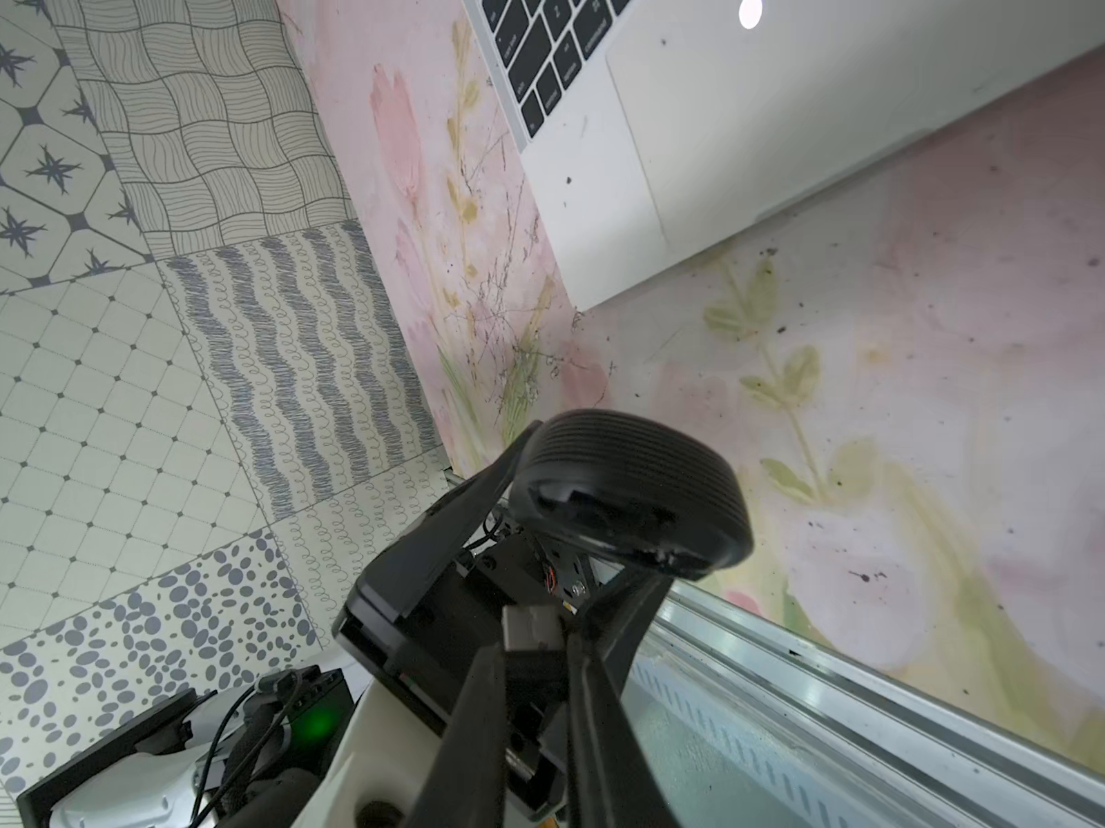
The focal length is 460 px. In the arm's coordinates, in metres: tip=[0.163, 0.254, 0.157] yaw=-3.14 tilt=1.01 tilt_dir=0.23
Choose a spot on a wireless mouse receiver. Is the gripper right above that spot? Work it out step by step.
Wireless mouse receiver: pixel (529, 626)
Spot straight below the gripper: (902, 415)
Gap right in the picture ≈ -0.005 m
Gap up in the picture ≈ 0.006 m, after correcting for the viewing angle (in raw pixels, the point is below the landing spot)
Picture right, in the arm's axes = (cos(yaw), sin(yaw)) = (cos(-3.14), sin(-3.14)) = (-1.000, -0.002)
Picture up, in the arm's axes = (-sin(yaw), cos(yaw)) = (0.002, -1.000)
Move = gap right * picture right + gap up * picture up = -0.005 * (-1.000, -0.002) + 0.006 * (0.002, -1.000) = (0.005, -0.006) m
Target = tip + move = (0.163, 0.254) + (0.005, -0.006) = (0.168, 0.248) m
Length of the move = sqrt(0.005^2 + (-0.006)^2) = 0.008 m
Lined up (within 0.02 m)? 0.008 < 0.02, so yes
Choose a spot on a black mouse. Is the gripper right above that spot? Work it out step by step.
Black mouse: pixel (628, 488)
Spot straight below the gripper: (902, 415)
Gap right in the picture ≈ -0.010 m
Gap up in the picture ≈ 0.024 m, after correcting for the viewing angle (in raw pixels, the point is below the landing spot)
Picture right, in the arm's axes = (cos(yaw), sin(yaw)) = (cos(-3.14), sin(-3.14)) = (-1.000, -0.002)
Picture up, in the arm's axes = (-sin(yaw), cos(yaw)) = (0.002, -1.000)
Move = gap right * picture right + gap up * picture up = -0.010 * (-1.000, -0.002) + 0.024 * (0.002, -1.000) = (0.010, -0.024) m
Target = tip + move = (0.163, 0.254) + (0.010, -0.024) = (0.173, 0.230) m
Length of the move = sqrt(0.010^2 + (-0.024)^2) = 0.026 m
Lined up (within 0.02 m)? 0.026 >= 0.02, so no
